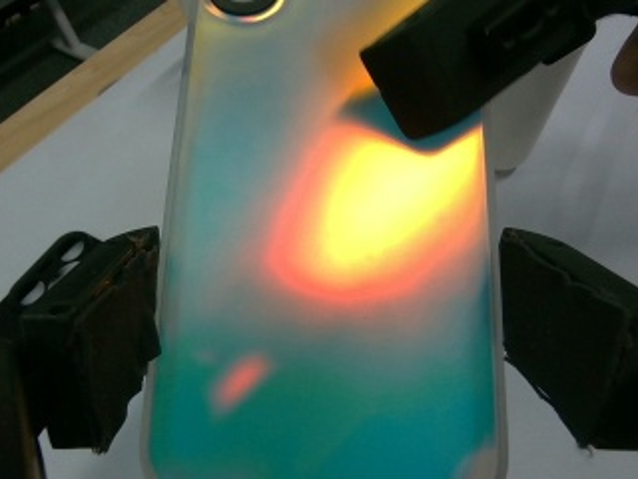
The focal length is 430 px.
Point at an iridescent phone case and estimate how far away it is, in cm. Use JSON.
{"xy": [329, 374], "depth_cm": 7.9}
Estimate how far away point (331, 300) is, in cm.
8.2
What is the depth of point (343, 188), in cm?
8.6
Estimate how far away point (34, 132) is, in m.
0.413
